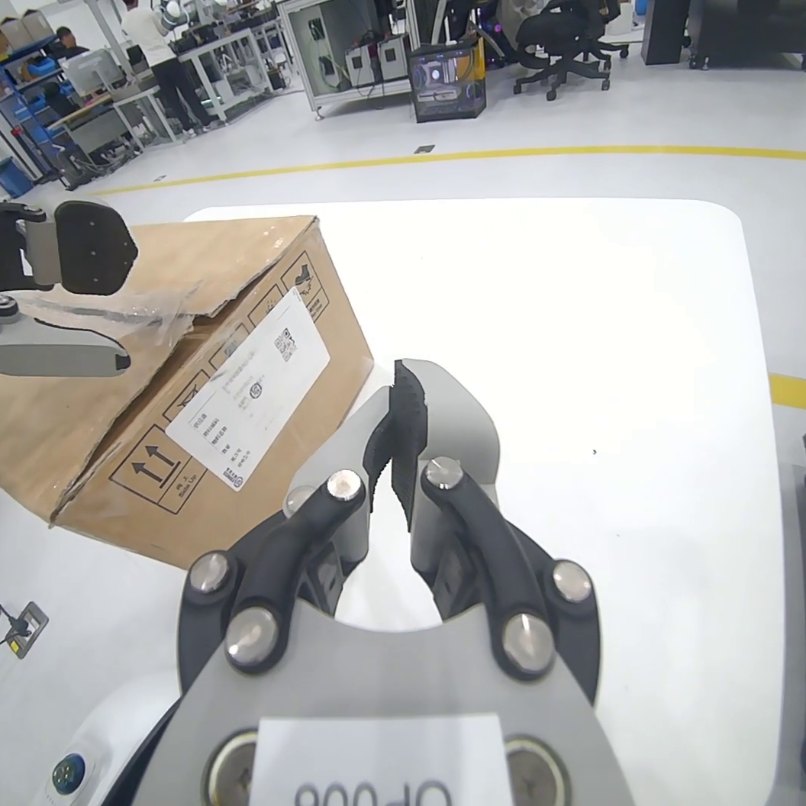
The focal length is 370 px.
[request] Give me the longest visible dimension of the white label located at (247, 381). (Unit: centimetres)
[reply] About 12.3 cm.
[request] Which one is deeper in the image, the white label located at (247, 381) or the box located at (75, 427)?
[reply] The white label.
